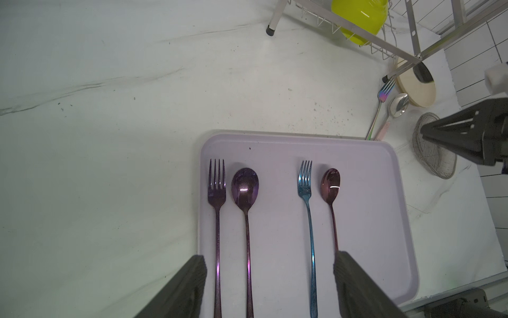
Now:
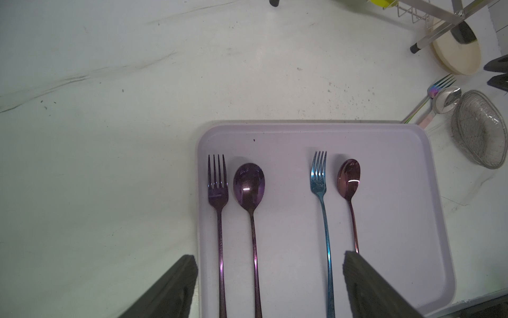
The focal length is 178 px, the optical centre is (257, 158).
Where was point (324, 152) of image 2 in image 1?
[310, 161]
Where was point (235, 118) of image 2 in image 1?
[234, 128]
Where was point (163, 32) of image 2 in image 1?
[173, 50]
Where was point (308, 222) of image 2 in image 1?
[295, 222]
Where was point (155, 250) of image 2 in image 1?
[158, 243]
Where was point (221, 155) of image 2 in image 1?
[221, 160]
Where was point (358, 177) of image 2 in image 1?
[338, 184]
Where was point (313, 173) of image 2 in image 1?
[300, 179]
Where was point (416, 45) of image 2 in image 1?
[386, 77]
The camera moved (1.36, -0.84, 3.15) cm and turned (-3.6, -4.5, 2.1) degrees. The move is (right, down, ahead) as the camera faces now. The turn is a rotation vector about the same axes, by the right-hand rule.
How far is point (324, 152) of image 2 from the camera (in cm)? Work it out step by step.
Match in image 1: (310, 161)
Lens distortion: small
Without the rotation = (310, 161) rotated by (3.6, 4.5, -2.1) degrees = (326, 147)
Shift in y = 147 - 152 = -5 px, too small to triangulate
Depth ≈ 26.8 cm
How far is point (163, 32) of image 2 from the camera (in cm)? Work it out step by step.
Match in image 1: (173, 50)
Lens distortion: small, but non-square pixels can throw off triangulation
Depth ≈ 23.7 cm
